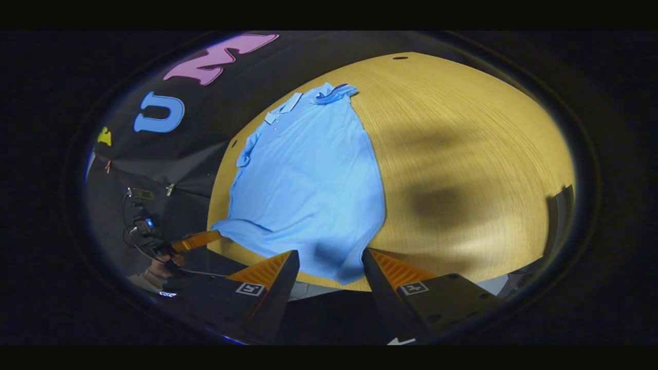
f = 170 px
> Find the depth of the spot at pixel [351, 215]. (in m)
0.181 m.
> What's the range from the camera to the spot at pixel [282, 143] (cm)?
35.8 cm.
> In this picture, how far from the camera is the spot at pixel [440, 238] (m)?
0.117 m.
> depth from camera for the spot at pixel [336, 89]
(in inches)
11.2 in.
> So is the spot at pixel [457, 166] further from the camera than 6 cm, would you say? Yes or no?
Yes.
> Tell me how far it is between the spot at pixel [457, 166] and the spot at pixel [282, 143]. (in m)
0.346 m.
